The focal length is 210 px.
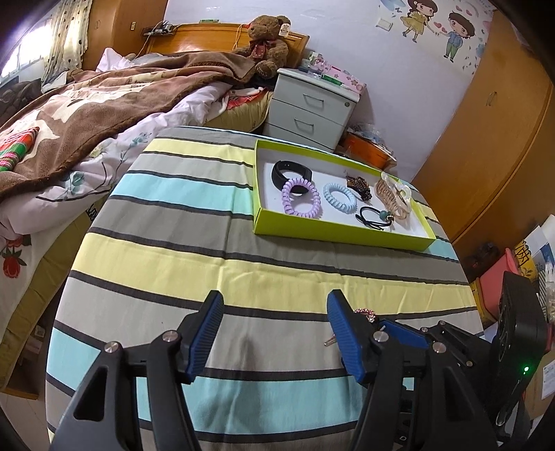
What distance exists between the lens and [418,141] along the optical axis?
1.10 metres

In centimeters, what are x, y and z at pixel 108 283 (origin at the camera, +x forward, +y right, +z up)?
(13.9, -14.2, -3.8)

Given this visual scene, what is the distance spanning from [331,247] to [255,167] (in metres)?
0.12

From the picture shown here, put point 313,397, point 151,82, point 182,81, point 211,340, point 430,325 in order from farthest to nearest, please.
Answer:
point 151,82, point 182,81, point 430,325, point 313,397, point 211,340

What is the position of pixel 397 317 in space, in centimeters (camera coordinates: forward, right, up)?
(19.7, 13.6, -8.7)

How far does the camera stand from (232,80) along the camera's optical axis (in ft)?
2.37

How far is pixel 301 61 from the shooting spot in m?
0.97

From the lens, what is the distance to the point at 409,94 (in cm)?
91.8

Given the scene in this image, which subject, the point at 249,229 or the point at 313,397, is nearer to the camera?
the point at 313,397

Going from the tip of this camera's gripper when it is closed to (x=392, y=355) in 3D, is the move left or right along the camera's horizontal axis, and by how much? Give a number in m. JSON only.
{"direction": "right", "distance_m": 0.045}

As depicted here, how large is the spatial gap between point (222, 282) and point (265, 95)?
104.4 cm

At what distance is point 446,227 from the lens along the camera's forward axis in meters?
0.71

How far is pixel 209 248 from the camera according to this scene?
7.53 inches

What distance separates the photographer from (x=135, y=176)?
0.22 meters

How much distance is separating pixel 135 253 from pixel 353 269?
223mm

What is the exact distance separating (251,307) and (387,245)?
195 millimetres

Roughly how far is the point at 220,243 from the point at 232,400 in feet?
0.46

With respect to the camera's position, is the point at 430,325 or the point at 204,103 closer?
the point at 430,325

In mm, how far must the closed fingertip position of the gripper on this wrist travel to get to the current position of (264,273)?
60

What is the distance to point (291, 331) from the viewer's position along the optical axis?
163 mm

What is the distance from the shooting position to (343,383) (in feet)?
0.47

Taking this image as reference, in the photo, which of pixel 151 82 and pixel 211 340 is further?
pixel 151 82

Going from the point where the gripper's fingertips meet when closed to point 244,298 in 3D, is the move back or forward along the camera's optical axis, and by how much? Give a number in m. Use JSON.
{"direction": "forward", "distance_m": 0.040}

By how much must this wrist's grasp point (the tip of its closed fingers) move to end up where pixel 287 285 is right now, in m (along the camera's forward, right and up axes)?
(0.059, 0.012, -0.007)

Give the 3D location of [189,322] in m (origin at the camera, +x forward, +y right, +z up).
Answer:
(0.088, -0.039, -0.038)

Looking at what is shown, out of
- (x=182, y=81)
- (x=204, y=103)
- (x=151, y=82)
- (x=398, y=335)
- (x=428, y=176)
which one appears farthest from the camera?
(x=428, y=176)

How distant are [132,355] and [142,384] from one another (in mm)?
75
